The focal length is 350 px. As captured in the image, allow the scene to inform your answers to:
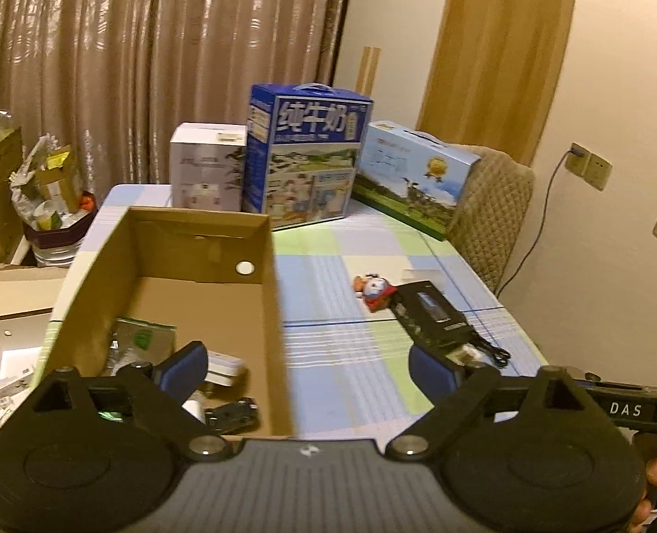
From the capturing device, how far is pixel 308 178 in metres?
0.660

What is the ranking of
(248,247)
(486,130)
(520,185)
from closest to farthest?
(248,247) → (486,130) → (520,185)

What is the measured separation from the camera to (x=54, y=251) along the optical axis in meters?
0.903

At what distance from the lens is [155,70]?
1184 millimetres

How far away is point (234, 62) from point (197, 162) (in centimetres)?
109.9

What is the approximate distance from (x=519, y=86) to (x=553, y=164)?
0.288 meters

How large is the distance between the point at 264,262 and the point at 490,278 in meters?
0.955

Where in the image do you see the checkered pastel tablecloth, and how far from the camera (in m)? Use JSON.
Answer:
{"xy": [341, 362], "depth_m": 0.462}

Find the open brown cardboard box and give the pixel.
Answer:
[271,302]

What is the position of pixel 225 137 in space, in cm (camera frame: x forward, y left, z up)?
(56.9, 18.1, 23.2)

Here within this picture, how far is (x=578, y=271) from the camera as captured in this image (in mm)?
884

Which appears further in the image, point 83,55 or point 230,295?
point 83,55

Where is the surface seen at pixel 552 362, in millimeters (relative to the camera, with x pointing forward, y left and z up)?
(968, -770, -326)

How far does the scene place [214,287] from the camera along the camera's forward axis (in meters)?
0.524

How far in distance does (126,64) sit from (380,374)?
1.581 metres

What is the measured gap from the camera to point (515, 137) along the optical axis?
0.954 metres

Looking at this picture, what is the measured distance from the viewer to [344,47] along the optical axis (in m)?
1.313

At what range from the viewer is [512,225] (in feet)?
3.546

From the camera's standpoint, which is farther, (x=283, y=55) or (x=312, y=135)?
(x=283, y=55)
